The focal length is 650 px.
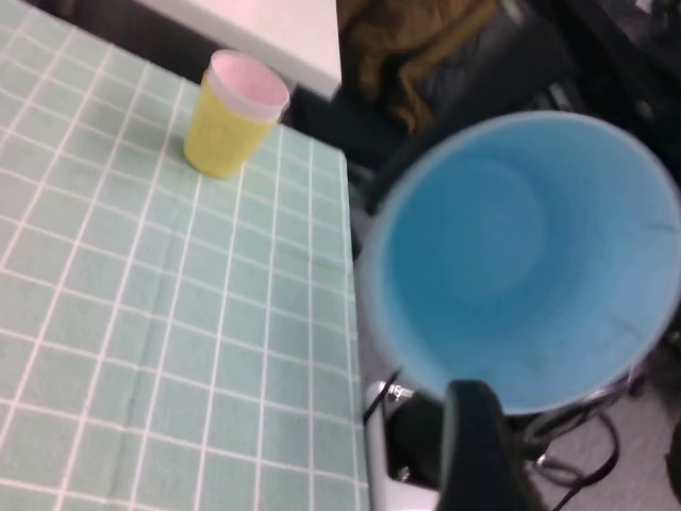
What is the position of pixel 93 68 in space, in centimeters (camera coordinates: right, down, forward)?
(-24.8, -19.0, 64.6)

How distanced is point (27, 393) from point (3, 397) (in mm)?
13

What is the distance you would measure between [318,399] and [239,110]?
0.836 feet

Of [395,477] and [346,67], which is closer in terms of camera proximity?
[395,477]

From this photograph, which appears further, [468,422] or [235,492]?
[235,492]

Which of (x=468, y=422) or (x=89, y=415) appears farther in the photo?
(x=89, y=415)

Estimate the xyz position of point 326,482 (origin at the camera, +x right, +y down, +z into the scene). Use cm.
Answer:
(-1.2, 15.5, 45.3)

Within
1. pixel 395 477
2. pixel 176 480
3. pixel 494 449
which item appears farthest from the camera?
pixel 395 477

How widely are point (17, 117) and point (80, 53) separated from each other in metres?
0.138

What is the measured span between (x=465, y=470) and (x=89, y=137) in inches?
22.09

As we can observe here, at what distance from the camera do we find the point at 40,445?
370mm

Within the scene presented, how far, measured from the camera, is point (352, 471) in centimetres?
47.2

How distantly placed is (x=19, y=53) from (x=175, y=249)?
9.92 inches

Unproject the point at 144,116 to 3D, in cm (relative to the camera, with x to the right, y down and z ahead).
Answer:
(-19.4, -14.1, 63.5)

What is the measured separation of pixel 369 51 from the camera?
5.472 feet

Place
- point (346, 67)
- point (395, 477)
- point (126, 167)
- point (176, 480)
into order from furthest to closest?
point (346, 67)
point (126, 167)
point (395, 477)
point (176, 480)

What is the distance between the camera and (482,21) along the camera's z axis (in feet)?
5.551

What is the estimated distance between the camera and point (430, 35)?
1660 millimetres

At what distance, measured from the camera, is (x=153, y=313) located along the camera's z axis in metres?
0.476

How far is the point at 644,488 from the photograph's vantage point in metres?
1.973

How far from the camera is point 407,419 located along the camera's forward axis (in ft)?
1.647

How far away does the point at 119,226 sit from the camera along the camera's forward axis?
51.9 centimetres

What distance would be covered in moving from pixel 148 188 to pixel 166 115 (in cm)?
12.2
